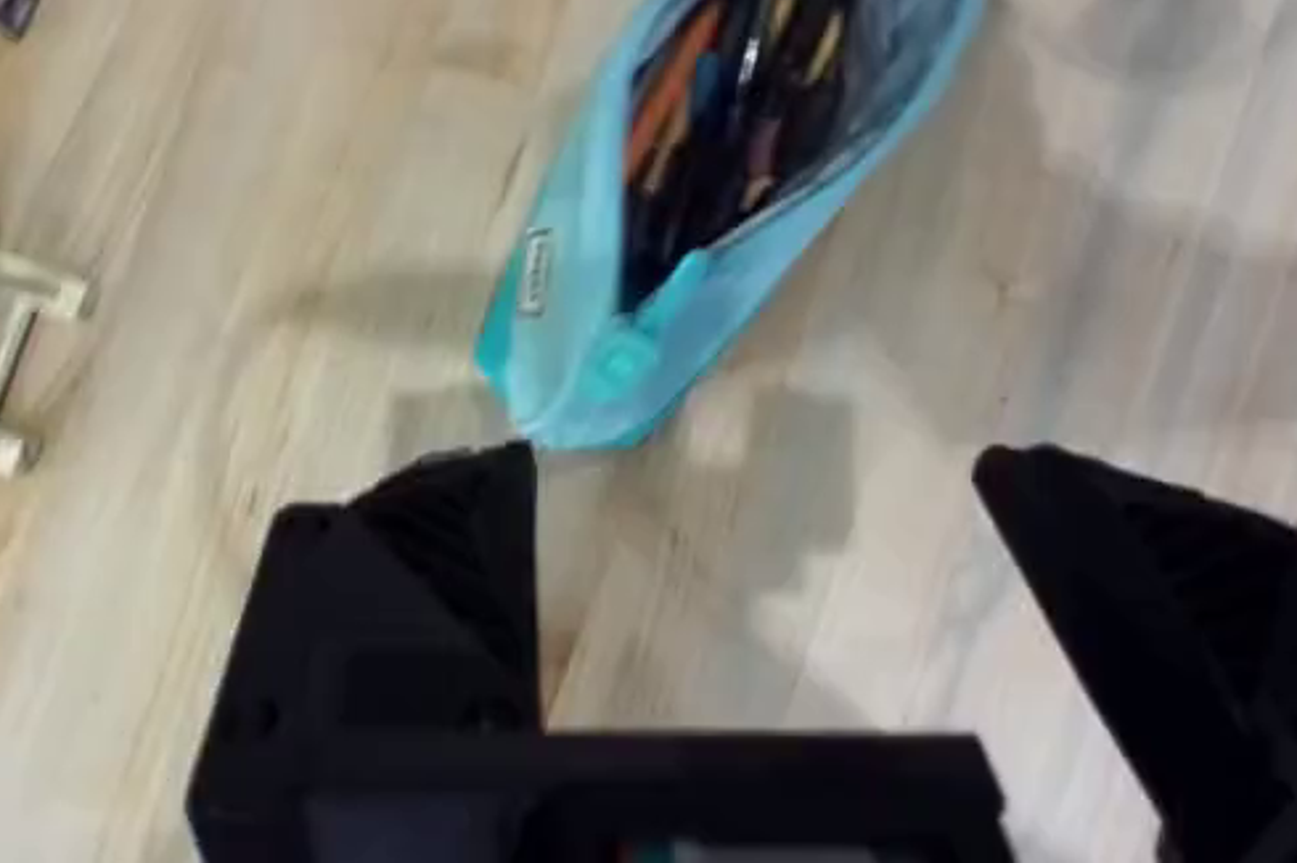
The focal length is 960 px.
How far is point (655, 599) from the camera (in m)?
0.398
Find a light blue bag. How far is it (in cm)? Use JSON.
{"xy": [591, 369], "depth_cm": 30.3}
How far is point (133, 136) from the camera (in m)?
0.399
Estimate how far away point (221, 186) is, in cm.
39.9
